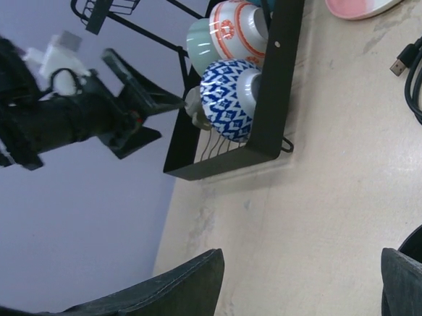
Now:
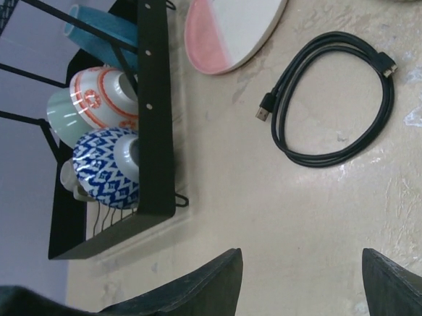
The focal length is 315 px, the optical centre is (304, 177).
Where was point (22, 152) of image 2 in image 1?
[159, 76]
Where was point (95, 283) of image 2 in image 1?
[193, 204]
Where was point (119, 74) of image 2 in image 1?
[255, 8]
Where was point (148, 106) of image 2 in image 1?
[276, 44]
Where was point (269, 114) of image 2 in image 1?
[406, 69]
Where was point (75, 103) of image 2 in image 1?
[212, 32]
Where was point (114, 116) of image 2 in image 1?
[242, 49]
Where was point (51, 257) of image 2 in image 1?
[165, 170]
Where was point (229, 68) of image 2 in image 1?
[368, 13]
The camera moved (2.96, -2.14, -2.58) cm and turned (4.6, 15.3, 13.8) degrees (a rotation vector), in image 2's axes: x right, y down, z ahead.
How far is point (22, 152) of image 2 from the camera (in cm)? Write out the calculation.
Match in image 1: (159, 76)
Lens distortion: too large to triangulate
Depth by eye ≈ 66.1 cm
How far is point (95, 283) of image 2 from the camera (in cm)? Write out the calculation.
Match in image 1: (193, 204)
Lens distortion: small
Corrected for the turn = (193, 204) rotated by (-4.6, -15.3, -13.8) degrees = (99, 277)
Parallax in y = 277 - 283 = -6 px, too small to triangulate
Depth by eye ≈ 56.3 cm
